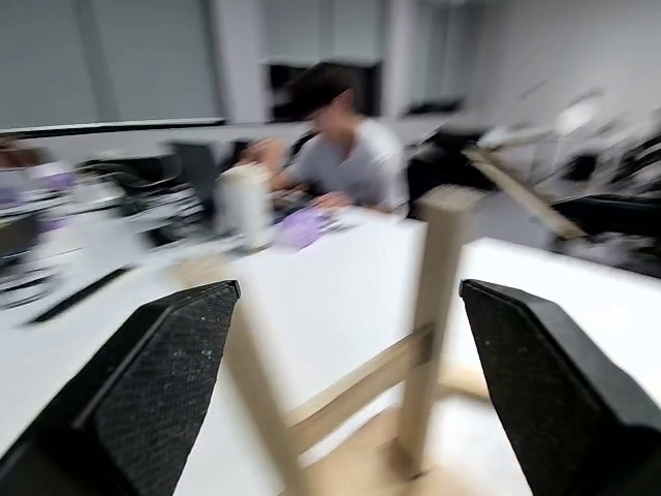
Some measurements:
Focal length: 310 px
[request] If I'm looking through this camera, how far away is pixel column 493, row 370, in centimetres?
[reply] 7.9 centimetres
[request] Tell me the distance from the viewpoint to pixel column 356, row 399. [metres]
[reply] 0.185 metres
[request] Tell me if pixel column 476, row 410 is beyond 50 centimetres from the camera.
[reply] no
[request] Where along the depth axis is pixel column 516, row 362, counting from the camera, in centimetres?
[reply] 6.9 centimetres
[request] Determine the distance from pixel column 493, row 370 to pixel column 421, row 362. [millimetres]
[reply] 149 millimetres
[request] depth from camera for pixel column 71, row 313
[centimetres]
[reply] 54.3 centimetres
